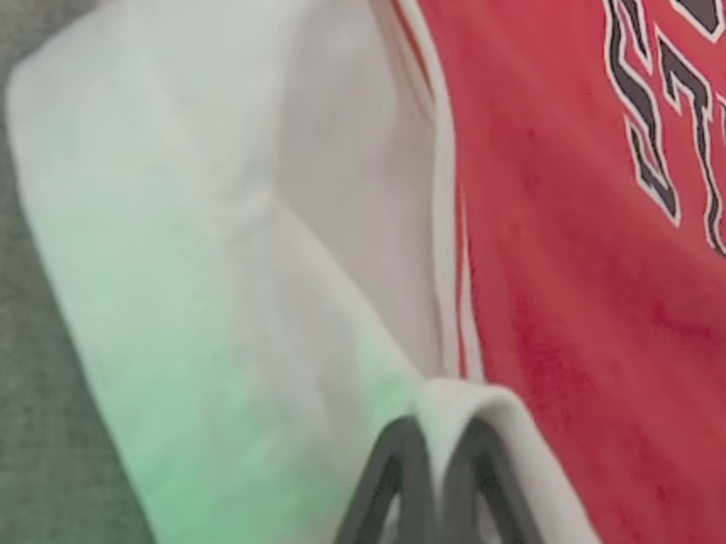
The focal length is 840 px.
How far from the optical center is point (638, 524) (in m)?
0.162

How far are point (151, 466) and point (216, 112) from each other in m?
0.043

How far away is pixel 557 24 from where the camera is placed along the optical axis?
0.186 meters

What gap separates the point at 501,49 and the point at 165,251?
0.290 ft

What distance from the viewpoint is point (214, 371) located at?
3.93 inches

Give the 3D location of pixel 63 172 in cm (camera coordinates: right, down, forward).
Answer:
(-3.4, -1.2, 10.1)

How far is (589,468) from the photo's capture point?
155mm

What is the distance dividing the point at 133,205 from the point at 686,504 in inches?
5.29

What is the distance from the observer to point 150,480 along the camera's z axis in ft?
0.334

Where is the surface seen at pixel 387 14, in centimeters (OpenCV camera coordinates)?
(0.4, -4.2, 13.5)

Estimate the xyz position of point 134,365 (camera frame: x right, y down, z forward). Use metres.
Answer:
(-0.026, 0.011, 0.101)

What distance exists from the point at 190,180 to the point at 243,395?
26 millimetres

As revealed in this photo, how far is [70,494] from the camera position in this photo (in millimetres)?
99

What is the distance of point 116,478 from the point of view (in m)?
0.103

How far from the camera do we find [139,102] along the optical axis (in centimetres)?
10.2

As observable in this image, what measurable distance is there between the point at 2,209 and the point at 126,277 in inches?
0.64

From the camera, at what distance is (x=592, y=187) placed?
167 mm
